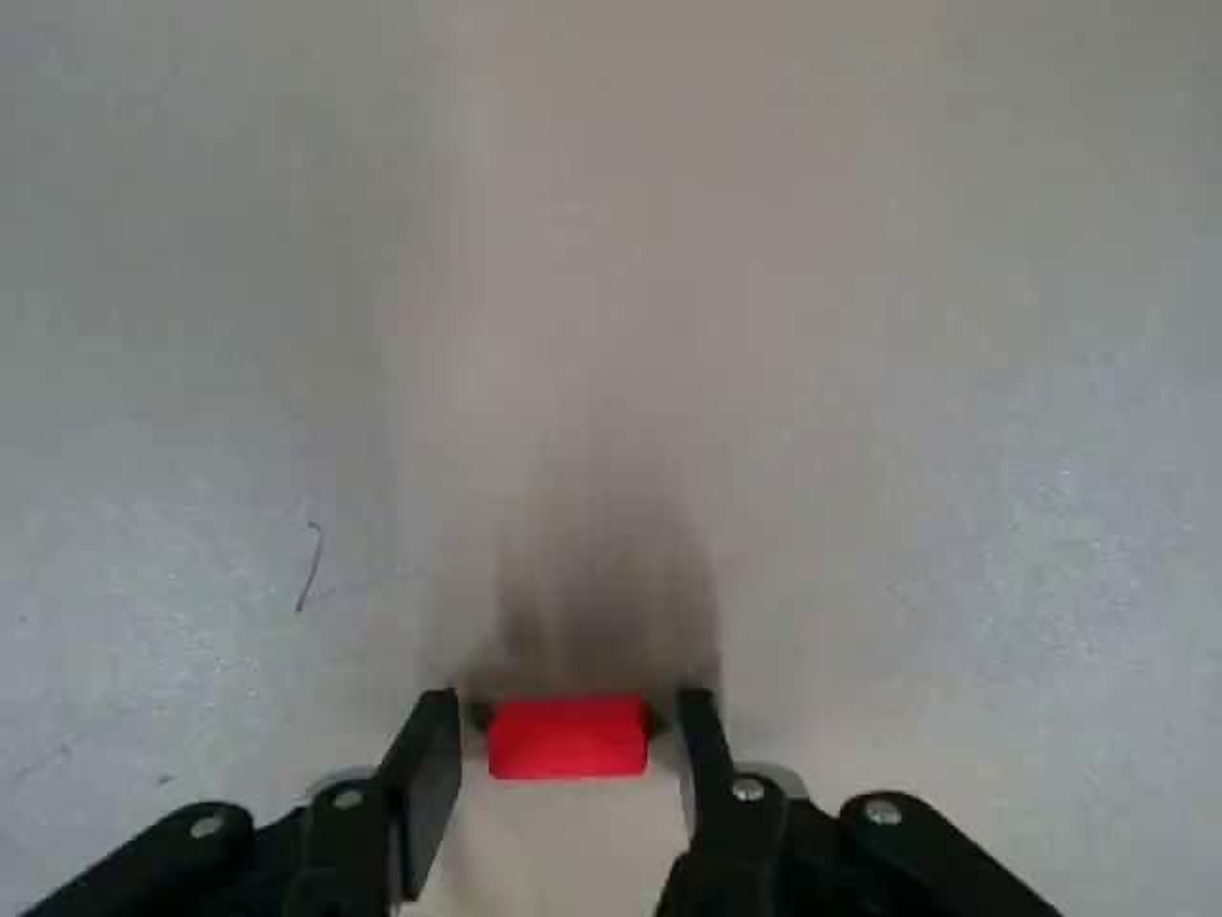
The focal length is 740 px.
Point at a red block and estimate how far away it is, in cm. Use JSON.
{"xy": [587, 736], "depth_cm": 14.5}
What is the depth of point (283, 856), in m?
0.10
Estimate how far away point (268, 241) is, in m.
0.15
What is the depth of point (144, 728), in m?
0.16
